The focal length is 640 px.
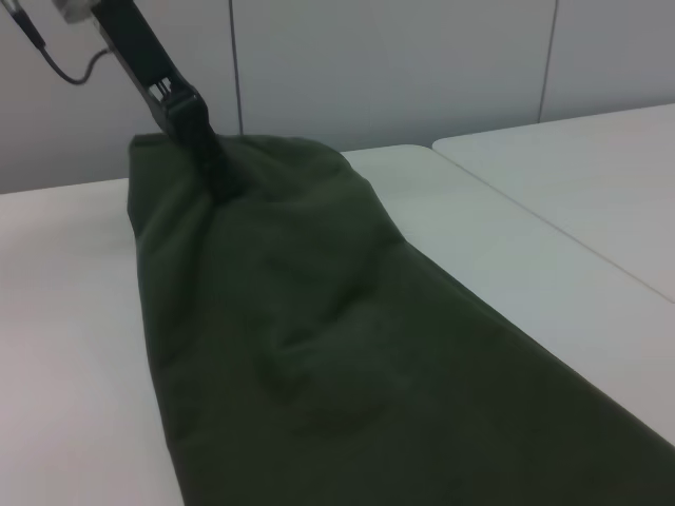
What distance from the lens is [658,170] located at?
697 mm

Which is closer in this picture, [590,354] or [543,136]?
[590,354]

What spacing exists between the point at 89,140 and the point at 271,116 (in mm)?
203

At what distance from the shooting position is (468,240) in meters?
0.554

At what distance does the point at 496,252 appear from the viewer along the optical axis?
53.6cm

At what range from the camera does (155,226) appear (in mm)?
517

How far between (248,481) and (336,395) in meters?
0.069

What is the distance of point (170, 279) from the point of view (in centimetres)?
45.6

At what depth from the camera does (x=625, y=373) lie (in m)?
0.393

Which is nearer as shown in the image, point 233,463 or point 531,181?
point 233,463

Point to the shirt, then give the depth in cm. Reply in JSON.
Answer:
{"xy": [338, 349], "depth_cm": 40.1}

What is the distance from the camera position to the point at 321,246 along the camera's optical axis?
490mm

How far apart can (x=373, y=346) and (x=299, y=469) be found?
0.334ft

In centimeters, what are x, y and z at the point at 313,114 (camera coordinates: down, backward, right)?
(-16.9, -77.1, -3.6)

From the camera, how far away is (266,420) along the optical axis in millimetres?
356

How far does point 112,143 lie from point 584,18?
1.979ft

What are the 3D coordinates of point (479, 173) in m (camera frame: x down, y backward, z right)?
(-0.088, -0.696, 0.147)

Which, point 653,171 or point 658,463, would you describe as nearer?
point 658,463
